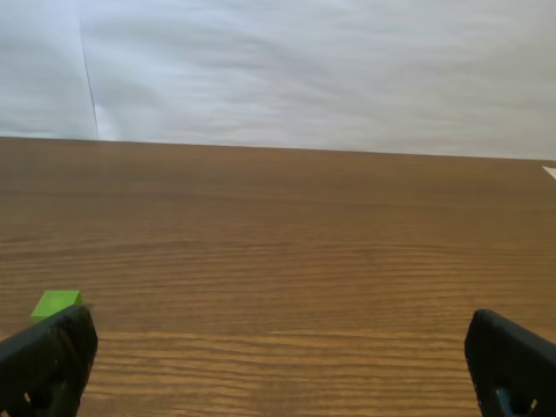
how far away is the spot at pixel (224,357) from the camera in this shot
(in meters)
About 0.286 meters.

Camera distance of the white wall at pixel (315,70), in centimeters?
About 56.5 centimeters.

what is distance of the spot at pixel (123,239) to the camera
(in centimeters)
About 40.0 centimeters.

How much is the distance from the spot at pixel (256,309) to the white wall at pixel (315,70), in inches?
About 15.1 inches.

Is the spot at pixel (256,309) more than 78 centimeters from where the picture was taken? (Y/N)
N.

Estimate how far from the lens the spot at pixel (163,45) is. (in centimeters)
About 53.7 centimeters.

